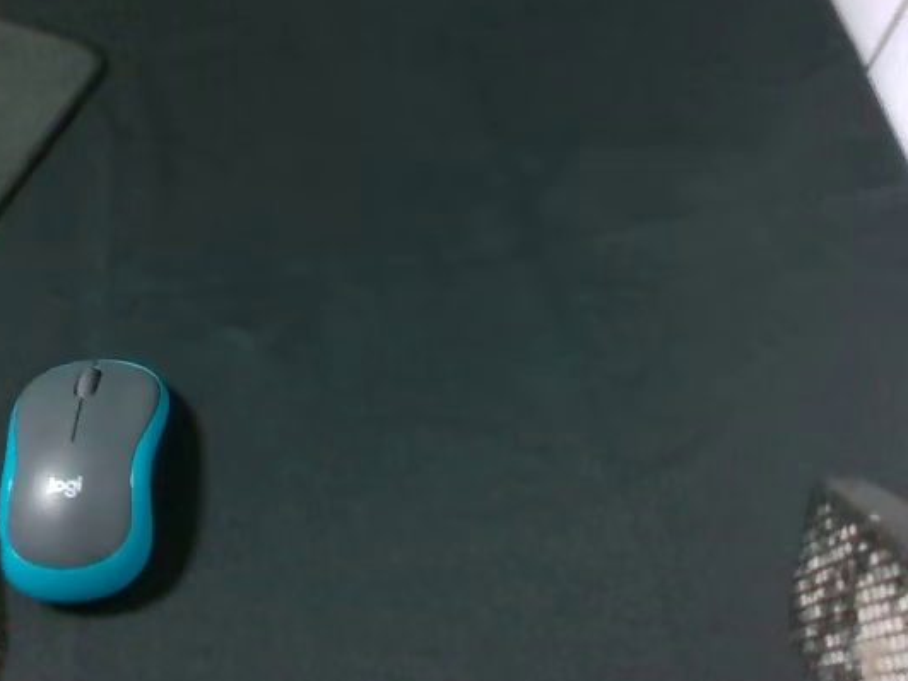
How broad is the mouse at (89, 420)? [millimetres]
54
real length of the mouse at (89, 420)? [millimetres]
93
